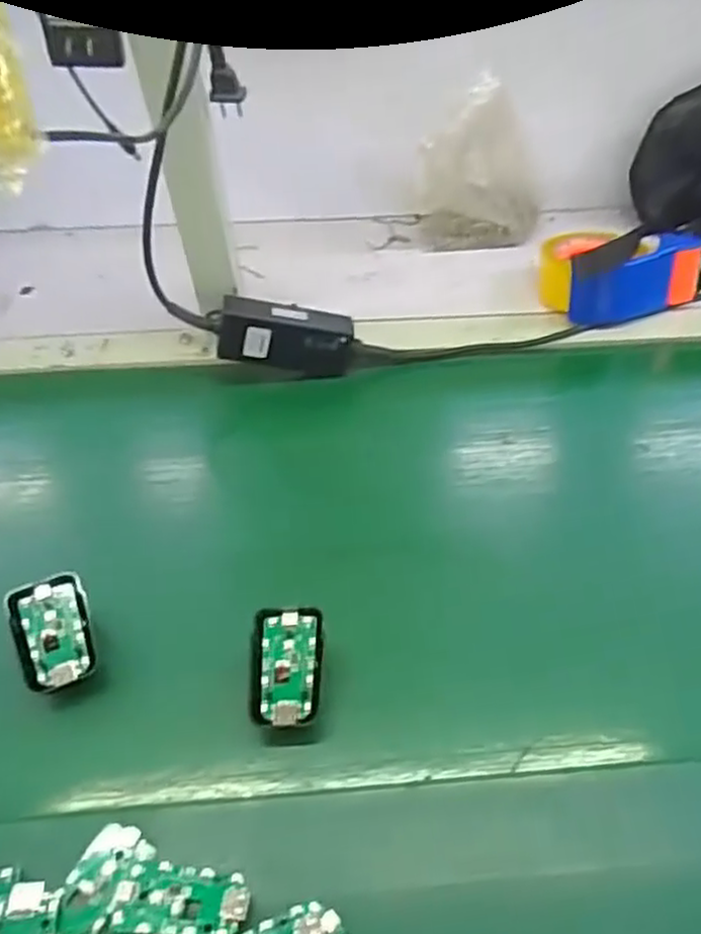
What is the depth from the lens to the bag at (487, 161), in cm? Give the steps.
Edges: (484, 71), (483, 249)
Actual size across the view ≈ 19.7 cm
Size in the image = √((484 - 483)² + (249 - 71)²) = 178 px
Focal length ≈ 700 px
Depth = focal length × actual size / size in the image = 700 × 19.7 / 178 = 77.5 cm
